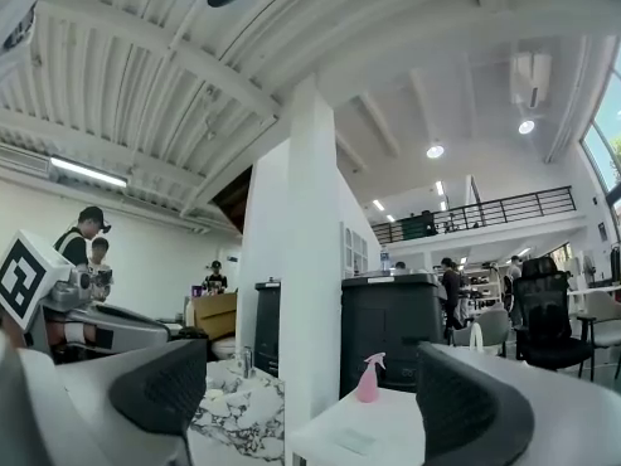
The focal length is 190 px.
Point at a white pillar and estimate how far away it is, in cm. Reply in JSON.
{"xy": [311, 228], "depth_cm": 90.9}
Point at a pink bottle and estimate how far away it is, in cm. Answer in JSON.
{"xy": [367, 391], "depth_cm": 66.4}
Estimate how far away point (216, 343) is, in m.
1.69
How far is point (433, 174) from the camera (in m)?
5.16
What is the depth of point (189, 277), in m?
3.65
